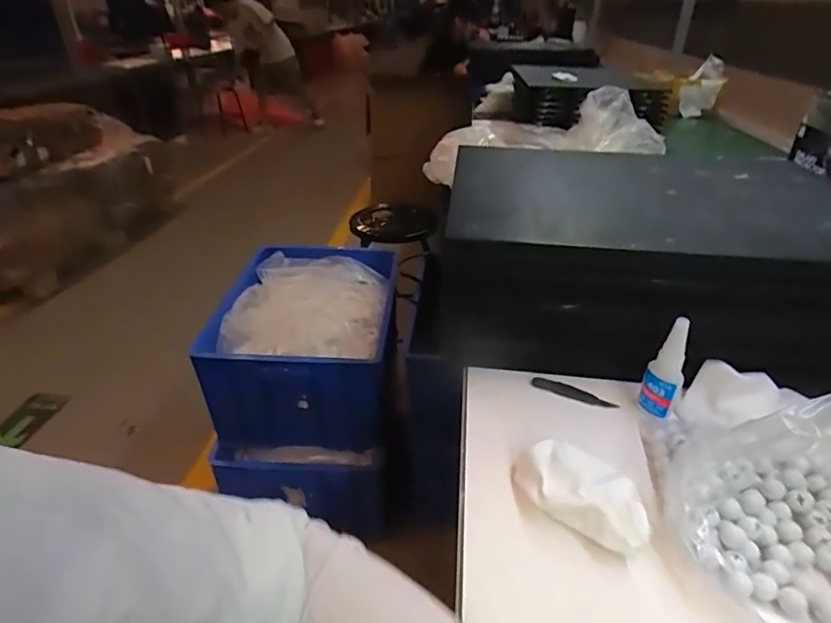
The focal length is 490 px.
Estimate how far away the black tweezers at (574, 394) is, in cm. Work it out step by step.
Edges: (531, 379), (619, 408)
Actual size across the view: about 9.5 cm
Apparent size = sqrt((619 - 531)^2 + (408 - 379)^2) = 93 px
Distance from the camera = focal length * actual size / apparent size = 490 * 9.5 / 93 = 50.1 cm
